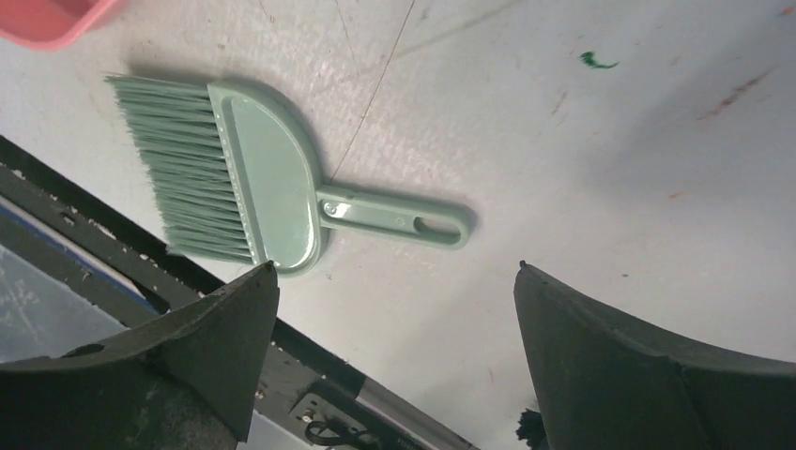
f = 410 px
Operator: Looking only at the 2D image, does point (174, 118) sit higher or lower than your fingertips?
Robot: Higher
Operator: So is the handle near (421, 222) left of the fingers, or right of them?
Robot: right
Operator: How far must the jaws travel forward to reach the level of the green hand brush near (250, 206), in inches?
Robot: 3.1
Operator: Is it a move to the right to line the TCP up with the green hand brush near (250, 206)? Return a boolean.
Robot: False
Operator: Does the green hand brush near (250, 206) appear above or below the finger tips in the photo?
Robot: Above
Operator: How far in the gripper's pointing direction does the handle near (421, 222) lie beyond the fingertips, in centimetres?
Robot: 5.1
